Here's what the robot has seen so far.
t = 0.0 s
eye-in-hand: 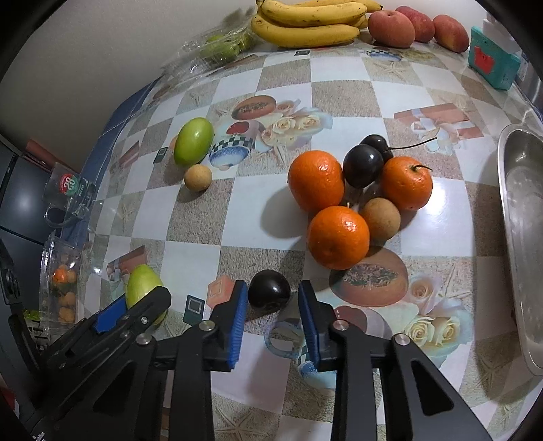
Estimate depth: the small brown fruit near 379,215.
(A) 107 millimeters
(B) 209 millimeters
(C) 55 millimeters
(A)

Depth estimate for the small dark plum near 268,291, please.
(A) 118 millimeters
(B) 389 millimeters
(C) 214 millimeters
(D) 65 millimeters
(A)

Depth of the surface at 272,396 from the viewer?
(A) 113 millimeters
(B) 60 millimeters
(A)

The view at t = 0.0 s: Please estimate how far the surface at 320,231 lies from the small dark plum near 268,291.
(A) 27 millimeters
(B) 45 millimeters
(B)

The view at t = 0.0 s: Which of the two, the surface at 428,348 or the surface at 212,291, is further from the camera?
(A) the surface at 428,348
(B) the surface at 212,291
(B)

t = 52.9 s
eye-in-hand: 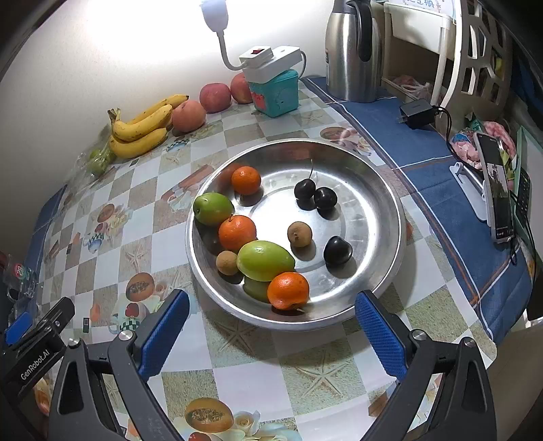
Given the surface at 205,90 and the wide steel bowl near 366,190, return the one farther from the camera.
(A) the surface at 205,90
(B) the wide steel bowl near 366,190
(A)

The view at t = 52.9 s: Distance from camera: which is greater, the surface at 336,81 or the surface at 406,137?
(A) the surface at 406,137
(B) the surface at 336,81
(B)

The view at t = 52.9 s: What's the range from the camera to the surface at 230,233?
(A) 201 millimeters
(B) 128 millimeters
(A)

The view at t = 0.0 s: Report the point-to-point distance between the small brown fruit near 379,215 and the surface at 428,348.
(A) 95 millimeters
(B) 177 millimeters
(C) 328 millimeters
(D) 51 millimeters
(A)

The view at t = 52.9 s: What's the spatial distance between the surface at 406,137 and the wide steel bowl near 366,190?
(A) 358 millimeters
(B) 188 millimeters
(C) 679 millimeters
(B)

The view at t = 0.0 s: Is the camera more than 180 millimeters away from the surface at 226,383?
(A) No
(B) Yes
(A)

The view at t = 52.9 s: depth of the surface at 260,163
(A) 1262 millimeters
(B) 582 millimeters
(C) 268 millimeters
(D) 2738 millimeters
(C)

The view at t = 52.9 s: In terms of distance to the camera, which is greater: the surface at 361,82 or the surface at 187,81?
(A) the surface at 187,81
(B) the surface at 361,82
(A)

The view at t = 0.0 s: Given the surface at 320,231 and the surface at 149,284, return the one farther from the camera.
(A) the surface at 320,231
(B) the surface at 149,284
(B)

